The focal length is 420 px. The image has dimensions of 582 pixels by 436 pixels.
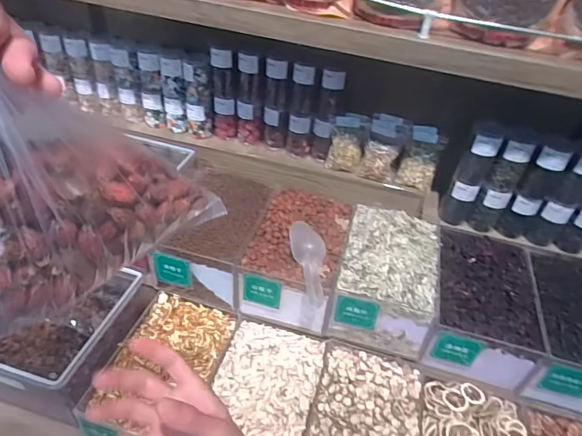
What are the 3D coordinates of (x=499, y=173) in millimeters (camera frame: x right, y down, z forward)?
(442, -95, 896)

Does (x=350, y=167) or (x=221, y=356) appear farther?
(x=350, y=167)

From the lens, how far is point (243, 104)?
1058mm

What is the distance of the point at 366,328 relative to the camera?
2.776 ft

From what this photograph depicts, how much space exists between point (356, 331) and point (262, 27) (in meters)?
0.608

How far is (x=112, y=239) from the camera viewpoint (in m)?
0.269

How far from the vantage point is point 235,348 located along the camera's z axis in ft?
2.797

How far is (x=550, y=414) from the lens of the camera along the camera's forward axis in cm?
82.9

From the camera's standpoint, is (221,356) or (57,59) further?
(57,59)

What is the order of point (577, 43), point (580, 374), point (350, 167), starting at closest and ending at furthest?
point (577, 43)
point (580, 374)
point (350, 167)

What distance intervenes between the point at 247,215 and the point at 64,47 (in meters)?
0.656

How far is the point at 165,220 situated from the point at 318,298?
513mm

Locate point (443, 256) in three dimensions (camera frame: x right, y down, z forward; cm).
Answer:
(33.1, 8.3, 91.9)

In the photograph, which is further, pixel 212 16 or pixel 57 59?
pixel 57 59

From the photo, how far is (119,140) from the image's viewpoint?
285mm

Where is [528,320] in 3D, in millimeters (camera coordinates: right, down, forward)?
(451, 194, 803)

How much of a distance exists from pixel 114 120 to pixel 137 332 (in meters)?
0.595

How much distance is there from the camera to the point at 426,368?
873mm

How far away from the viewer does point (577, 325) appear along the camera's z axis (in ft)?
2.547

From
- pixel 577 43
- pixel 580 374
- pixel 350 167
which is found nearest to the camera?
pixel 577 43

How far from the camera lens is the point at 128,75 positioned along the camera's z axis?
1.082 meters

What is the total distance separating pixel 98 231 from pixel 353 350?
70.6cm

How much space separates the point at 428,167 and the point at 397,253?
0.270 m
